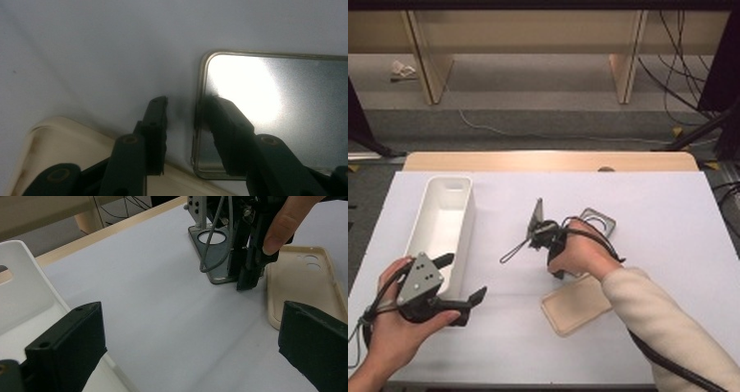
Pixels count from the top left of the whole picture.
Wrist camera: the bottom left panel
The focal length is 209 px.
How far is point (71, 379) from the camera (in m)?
0.068
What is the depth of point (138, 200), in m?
1.837
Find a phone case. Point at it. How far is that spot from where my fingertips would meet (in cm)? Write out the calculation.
Where the fingertips would meet: pixel (192, 309), depth: about 11.4 cm
Phone case: pixel (303, 284), depth: about 27.9 cm
Ahead = object depth - fingertip depth = 27.9 - 11.4 = 16.5 cm
Right of the fingertips: about 16.3 cm
Down from the fingertips: about -2.4 cm
Total distance = sqrt(ahead^2 + right^2 + down^2) = sqrt(16.5^2 + 16.3^2 + (-2.4)^2) = 23.3 cm
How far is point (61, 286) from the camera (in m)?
0.321
